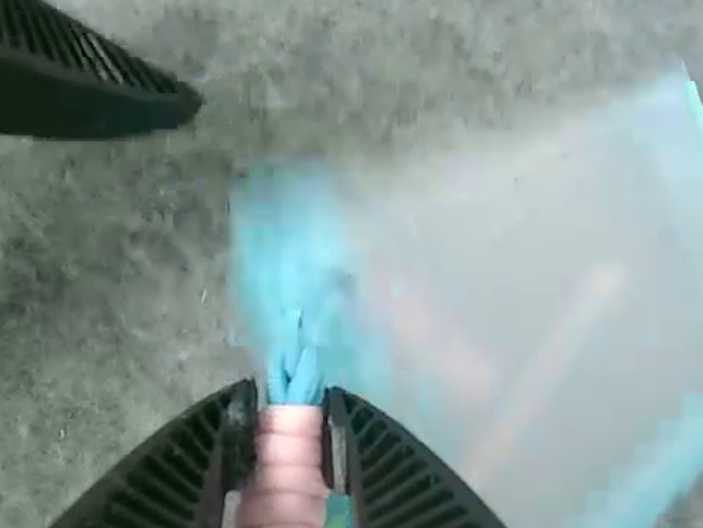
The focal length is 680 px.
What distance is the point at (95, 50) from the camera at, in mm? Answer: approx. 133 millimetres
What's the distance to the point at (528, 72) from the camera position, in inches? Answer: approx. 11.5 inches
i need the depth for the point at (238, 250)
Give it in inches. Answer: approx. 9.7 inches
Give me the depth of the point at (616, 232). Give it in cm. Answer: approx. 28.7 centimetres
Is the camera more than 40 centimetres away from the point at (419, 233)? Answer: no
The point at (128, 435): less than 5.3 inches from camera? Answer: no
